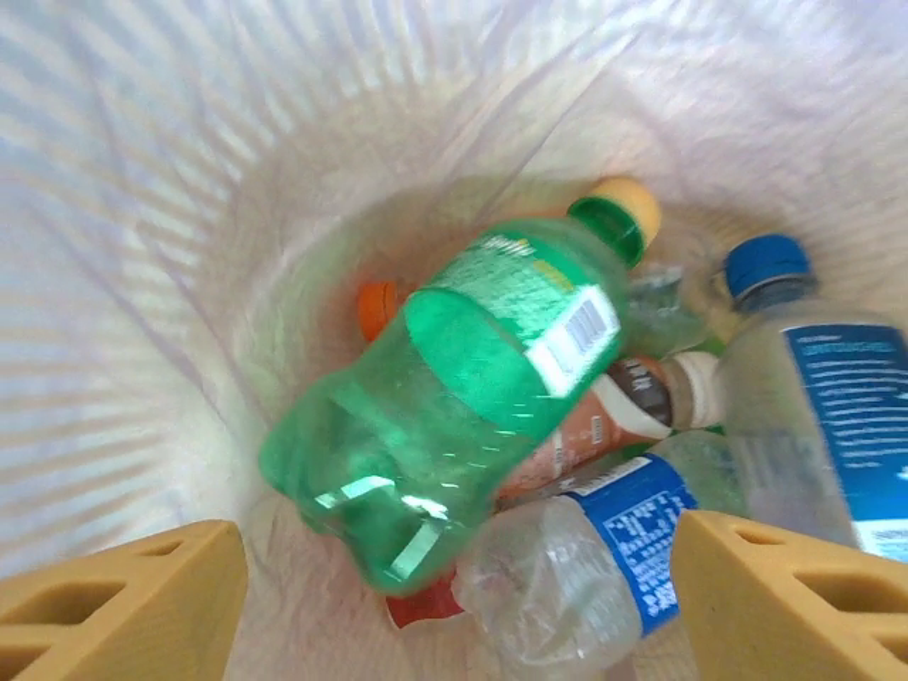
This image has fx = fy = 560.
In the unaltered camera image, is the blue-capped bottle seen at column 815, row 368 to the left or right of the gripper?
right

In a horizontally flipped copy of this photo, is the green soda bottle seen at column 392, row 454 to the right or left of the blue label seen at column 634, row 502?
right

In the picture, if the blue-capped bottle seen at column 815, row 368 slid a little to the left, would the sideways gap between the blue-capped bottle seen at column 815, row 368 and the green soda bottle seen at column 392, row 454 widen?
no

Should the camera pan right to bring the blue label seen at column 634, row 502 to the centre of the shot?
yes

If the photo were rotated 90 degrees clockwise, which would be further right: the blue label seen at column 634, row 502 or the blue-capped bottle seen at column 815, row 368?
the blue-capped bottle

